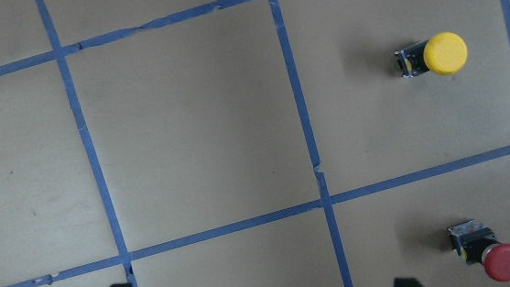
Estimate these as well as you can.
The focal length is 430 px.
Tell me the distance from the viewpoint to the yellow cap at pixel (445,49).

15.1in

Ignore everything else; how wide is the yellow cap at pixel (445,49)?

1.5in

